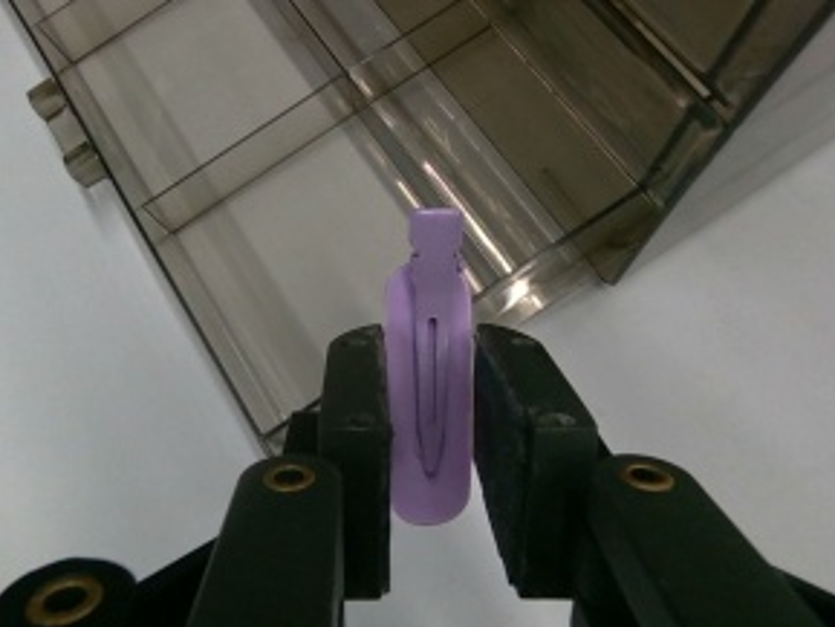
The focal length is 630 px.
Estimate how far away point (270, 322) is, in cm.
17.1
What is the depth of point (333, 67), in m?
0.187
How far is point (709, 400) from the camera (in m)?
0.155
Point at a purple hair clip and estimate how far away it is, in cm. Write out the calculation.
Position in the image: (429, 391)
Edge pixels: (429, 209), (429, 524)
Span in the image = 524 - 209 = 315 px
Actual span: about 4.8 cm
Distance from the camera = focal length * actual span / span in the image = 630 * 4.8 / 315 = 9.6 cm
